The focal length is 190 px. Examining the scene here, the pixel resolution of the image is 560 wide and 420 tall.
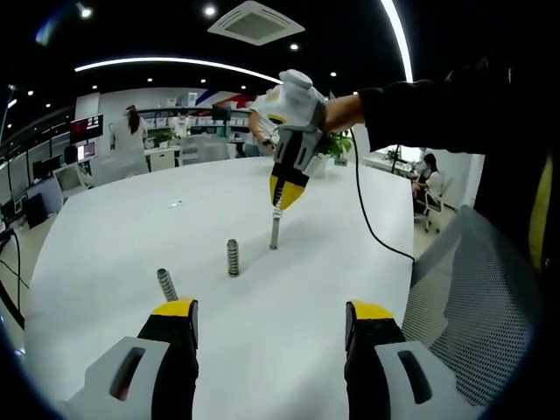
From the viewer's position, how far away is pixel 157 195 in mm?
540

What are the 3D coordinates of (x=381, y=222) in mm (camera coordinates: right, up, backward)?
(302, -15, -469)

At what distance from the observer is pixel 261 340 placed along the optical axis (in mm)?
168

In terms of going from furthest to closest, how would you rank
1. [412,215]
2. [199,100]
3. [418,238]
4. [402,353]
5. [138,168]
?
[199,100]
[418,238]
[138,168]
[412,215]
[402,353]

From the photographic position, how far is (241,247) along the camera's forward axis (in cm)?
32.8

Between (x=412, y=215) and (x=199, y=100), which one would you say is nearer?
(x=412, y=215)

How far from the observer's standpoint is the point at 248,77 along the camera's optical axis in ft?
14.784

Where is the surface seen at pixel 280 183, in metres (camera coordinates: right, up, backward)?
(0.008, 0.054, -0.292)

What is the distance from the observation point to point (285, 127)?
26.5cm

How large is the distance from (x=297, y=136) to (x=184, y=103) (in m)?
5.694

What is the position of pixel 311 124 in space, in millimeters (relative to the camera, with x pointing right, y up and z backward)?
(49, 124, -222)

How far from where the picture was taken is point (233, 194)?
0.581 meters

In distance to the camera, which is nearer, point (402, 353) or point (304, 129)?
point (402, 353)

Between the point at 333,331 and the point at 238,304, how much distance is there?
12.3 centimetres

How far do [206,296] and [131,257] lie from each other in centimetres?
17.6

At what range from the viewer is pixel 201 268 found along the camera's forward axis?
266 millimetres

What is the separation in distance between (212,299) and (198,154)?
2.689 meters

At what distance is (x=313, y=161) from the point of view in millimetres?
246

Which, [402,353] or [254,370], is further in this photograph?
[254,370]

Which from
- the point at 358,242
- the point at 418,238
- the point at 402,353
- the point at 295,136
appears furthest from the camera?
the point at 418,238

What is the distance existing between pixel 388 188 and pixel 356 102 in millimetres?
843

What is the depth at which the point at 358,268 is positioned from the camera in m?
0.290

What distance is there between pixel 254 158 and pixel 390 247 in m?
1.216
